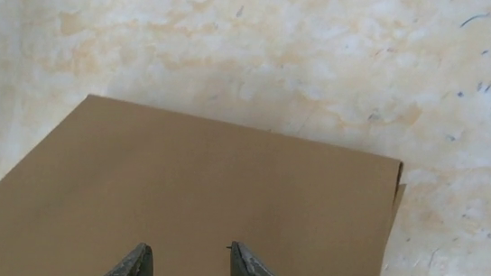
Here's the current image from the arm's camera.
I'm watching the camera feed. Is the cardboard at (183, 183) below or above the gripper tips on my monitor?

Above.

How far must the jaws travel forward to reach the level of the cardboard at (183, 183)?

Approximately 0.092 meters.

